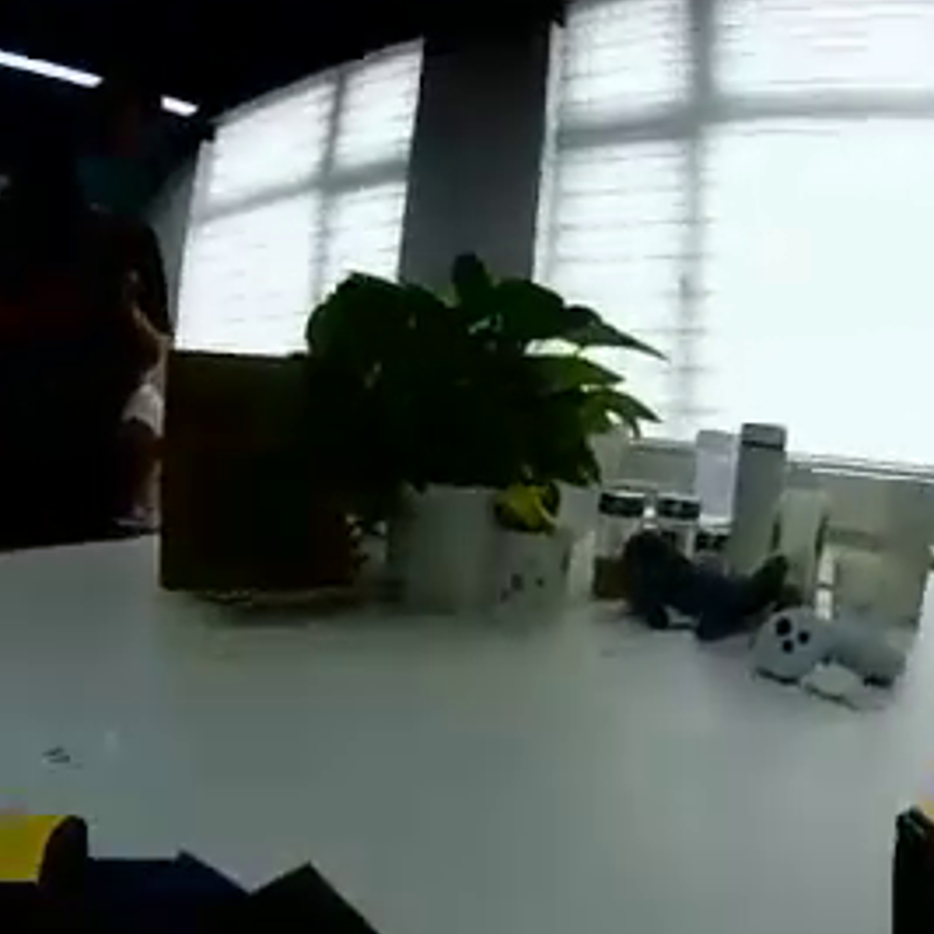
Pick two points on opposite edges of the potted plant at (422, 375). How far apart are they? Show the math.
Physical size ≈ 32.3 cm
Edge pixels: (334, 295), (558, 500)
Size in the image = √((558 − 334)² + (500 − 295)²) = 304 px
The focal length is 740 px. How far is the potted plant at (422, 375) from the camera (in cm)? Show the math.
Depth = focal length × physical size ÷ size in the image = 740 × 32.3 ÷ 304 = 78.6 cm
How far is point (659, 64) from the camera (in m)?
2.267
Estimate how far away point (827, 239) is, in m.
2.021
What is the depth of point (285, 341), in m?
3.377
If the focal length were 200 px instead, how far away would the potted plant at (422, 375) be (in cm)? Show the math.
Depth = focal length × physical size ÷ size in the image = 200 × 32.3 ÷ 304 = 21.2 cm
